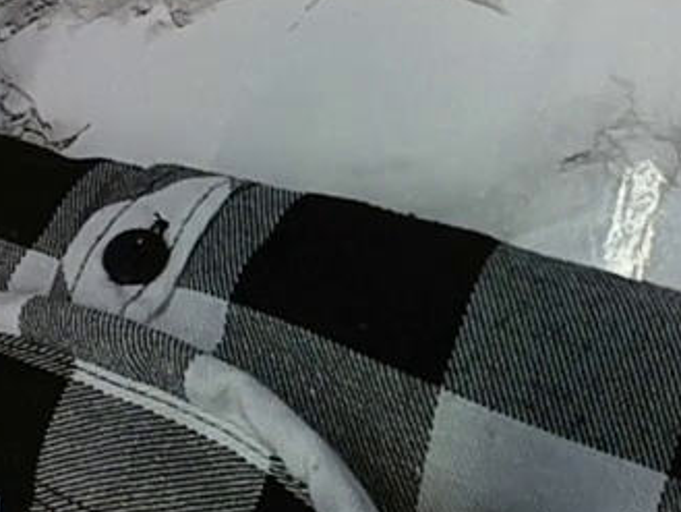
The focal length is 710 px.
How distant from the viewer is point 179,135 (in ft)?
0.600

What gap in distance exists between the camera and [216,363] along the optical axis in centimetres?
11.6

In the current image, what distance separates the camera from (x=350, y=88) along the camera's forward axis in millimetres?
167

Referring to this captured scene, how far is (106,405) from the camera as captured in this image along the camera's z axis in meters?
0.116

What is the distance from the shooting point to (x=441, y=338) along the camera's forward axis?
0.117 m

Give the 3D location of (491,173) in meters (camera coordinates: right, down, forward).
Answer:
(0.033, -0.018, 0.152)

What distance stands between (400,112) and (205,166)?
0.052 m

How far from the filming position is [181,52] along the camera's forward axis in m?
0.188

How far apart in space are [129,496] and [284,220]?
57 mm

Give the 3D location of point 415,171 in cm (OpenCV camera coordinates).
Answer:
(1.7, -1.9, 15.8)

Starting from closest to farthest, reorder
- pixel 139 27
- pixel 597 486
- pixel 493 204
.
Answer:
pixel 597 486 < pixel 493 204 < pixel 139 27

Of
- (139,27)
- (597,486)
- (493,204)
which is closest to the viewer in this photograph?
(597,486)

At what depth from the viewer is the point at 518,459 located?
109 mm

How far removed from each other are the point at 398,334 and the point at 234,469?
0.035 metres

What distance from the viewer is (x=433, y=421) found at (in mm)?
114

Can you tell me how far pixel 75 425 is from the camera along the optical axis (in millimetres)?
116

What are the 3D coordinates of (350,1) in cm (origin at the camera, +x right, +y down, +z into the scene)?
(0.2, -6.4, 17.2)

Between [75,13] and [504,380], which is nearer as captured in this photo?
[504,380]

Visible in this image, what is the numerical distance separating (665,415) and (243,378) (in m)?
0.068

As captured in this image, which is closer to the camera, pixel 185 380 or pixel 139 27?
pixel 185 380

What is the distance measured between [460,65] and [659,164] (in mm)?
51
